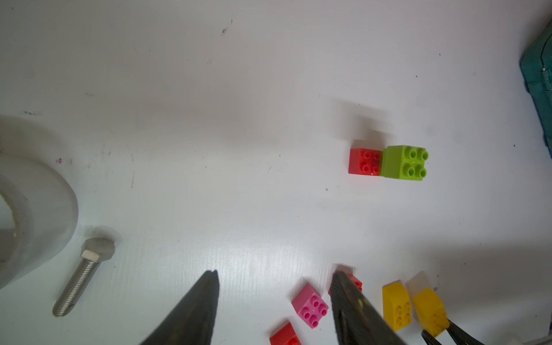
Width-wise, the small red plastic brick near (365, 158) comes in at 0.039 m.
Looking through the camera, the yellow brick near (397, 308) is about 0.275 m away.
Between the small red plastic brick near (365, 158) and the bolt, the more distant from the lens is the small red plastic brick.
The picture puts the green brick near (403, 159) at a depth of 0.223 m.
